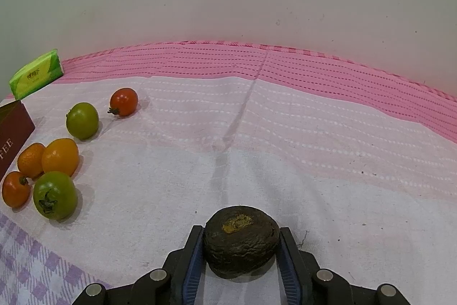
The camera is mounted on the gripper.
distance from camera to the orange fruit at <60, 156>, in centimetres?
Close to 13.7 cm.
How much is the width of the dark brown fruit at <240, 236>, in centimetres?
I'd say 3.6 cm.
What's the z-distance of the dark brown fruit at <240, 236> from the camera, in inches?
The camera is 4.0 in from the dark brown fruit at <240, 236>.
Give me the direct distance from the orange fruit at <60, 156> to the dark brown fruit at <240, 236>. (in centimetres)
Best guess: 15.7 cm.
